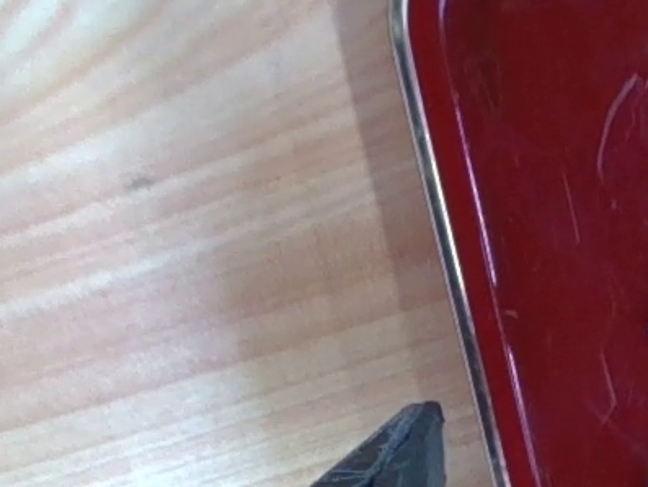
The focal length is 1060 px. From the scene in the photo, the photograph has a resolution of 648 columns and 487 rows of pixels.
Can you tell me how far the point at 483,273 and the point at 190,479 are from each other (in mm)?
67

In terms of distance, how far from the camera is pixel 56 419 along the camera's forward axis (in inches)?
8.19

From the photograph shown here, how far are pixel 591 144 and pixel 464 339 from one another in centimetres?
4.3

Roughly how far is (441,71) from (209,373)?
0.070 m

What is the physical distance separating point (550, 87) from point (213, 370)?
0.081 m

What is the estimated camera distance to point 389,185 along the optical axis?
0.199 metres

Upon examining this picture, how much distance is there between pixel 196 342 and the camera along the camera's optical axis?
0.205 metres

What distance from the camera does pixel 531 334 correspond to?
0.649 feet

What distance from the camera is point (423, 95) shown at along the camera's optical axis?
18.4 centimetres

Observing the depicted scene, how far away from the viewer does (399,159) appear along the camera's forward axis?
198 mm

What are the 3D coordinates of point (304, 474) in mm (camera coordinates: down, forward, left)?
(44, 207, 3)

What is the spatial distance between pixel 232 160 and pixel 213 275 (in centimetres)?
2.1

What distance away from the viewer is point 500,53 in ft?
0.629

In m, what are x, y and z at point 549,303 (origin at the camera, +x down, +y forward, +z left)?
(0.011, 0.197, -0.042)

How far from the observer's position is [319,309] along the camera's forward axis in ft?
0.665

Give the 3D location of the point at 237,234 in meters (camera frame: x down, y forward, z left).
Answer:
(-0.001, 0.202, 0.014)

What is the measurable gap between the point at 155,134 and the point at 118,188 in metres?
0.012

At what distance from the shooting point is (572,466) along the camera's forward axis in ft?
0.657
